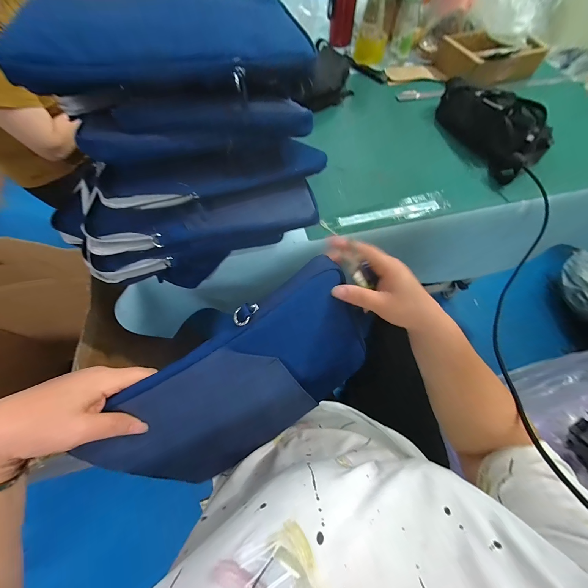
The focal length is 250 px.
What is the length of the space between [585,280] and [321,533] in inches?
60.33

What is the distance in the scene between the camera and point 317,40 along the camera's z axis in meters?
0.84

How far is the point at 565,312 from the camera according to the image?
1.18 m

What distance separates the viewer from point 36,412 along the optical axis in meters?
0.20

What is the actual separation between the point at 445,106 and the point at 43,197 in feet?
3.98

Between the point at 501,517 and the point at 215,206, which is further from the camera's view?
the point at 215,206

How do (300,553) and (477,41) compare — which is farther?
(477,41)

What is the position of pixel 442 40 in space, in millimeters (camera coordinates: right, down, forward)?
(431, -733, 735)

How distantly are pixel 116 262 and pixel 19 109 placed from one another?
601 mm

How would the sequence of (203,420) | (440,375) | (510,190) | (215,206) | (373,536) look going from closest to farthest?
(373,536) < (203,420) < (440,375) < (215,206) < (510,190)

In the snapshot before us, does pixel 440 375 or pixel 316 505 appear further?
pixel 440 375

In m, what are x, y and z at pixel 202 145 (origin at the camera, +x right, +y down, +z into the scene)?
(-0.120, -0.193, 0.332)

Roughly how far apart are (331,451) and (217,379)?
0.638ft

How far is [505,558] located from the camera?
18.7 cm

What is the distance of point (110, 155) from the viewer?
30.2 centimetres

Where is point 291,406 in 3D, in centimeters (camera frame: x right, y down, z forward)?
(-0.4, 16.0, 36.3)

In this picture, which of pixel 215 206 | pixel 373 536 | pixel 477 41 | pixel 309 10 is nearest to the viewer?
pixel 373 536

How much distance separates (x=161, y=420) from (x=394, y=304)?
277 mm

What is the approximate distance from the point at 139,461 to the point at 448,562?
30.0 cm

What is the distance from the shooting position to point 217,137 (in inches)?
13.13

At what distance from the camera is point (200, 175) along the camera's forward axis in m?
0.35

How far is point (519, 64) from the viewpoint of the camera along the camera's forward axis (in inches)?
27.23

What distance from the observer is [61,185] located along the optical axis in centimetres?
78.6
